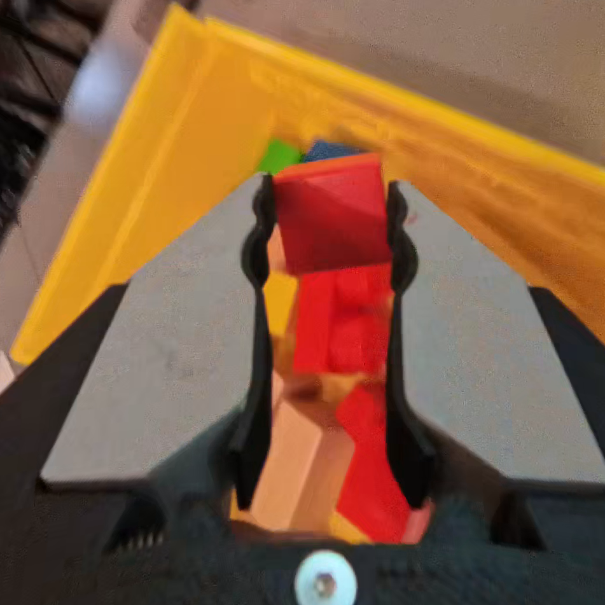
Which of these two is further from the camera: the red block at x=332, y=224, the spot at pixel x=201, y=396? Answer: the red block at x=332, y=224
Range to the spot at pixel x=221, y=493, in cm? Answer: approximately 8.0 centimetres
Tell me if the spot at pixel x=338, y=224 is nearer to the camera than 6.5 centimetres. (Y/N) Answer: N
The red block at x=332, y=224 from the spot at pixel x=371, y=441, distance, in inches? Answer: approximately 4.6 inches
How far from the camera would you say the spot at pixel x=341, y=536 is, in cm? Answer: approximately 26.0 centimetres
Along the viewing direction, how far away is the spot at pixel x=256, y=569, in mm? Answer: approximately 56 millimetres
